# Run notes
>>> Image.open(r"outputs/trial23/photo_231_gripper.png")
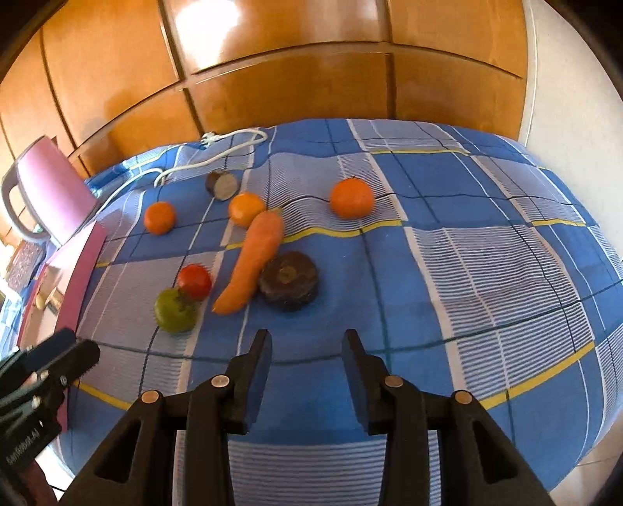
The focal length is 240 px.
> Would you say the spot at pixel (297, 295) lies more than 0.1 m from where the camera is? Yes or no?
Yes.
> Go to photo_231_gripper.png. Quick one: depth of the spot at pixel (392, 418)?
~0.063 m.
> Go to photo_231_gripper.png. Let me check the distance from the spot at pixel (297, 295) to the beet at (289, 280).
~0.011 m.
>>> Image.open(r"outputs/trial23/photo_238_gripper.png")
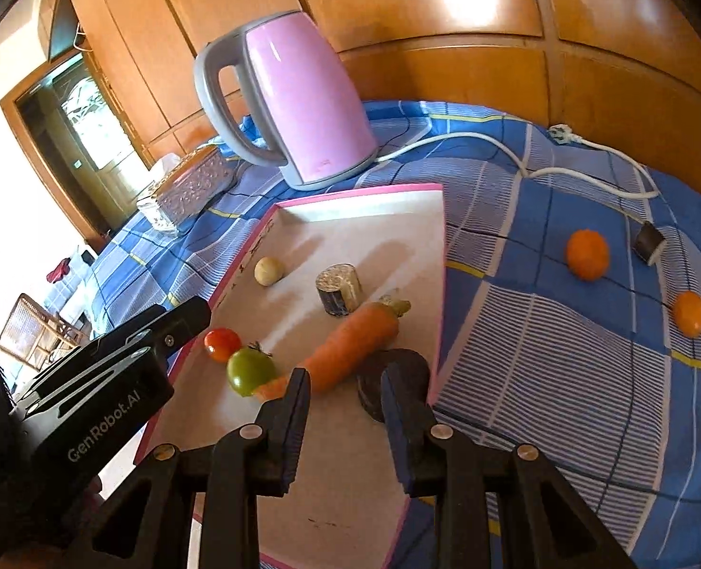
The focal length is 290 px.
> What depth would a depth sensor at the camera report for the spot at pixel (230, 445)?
~0.066 m.
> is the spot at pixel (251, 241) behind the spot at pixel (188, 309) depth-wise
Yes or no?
Yes.
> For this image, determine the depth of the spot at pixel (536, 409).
~0.135 m.
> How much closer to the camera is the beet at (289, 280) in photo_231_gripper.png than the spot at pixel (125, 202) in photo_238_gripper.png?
2.640 m.
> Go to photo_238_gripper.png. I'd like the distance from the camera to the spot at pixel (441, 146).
~0.348 m.
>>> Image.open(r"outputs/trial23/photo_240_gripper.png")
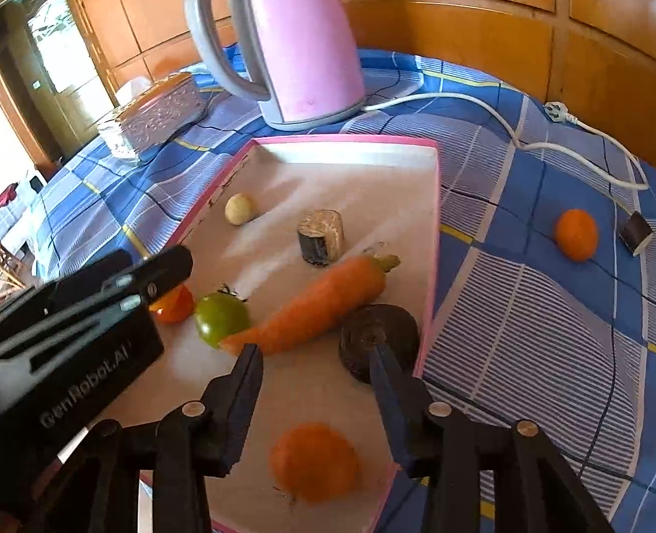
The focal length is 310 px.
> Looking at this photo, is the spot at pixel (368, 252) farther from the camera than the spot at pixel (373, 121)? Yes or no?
No.
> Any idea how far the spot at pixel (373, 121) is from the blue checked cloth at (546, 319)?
~0.262 m.
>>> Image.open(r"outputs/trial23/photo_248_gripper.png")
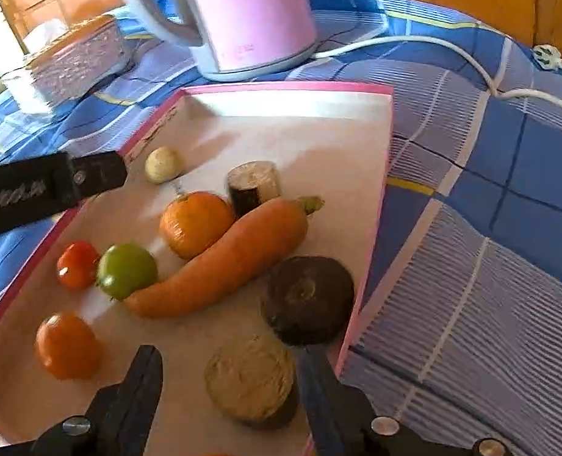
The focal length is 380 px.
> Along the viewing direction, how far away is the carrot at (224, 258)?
~0.178 m.
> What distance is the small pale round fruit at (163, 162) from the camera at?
~0.255 m.
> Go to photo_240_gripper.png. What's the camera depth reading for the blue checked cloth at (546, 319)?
~0.162 m.
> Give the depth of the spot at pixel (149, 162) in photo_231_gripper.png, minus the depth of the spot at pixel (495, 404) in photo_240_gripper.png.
0.273 m.
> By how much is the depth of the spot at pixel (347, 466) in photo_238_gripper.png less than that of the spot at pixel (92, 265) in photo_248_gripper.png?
0.059 m.
